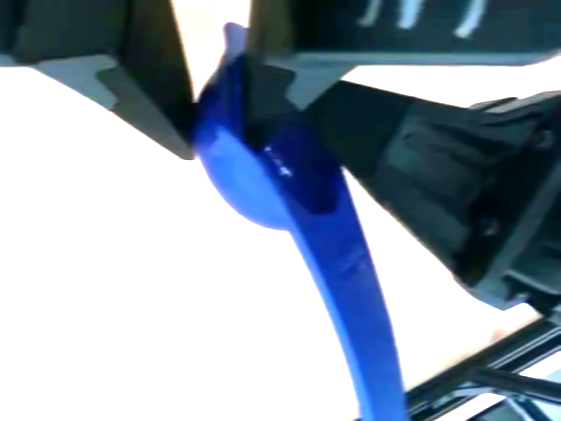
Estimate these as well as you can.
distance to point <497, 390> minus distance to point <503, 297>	0.37 meters.
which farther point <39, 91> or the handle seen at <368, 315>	Point <39, 91>.
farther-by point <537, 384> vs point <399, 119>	0.35 meters.
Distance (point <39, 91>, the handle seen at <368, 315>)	0.19 meters.
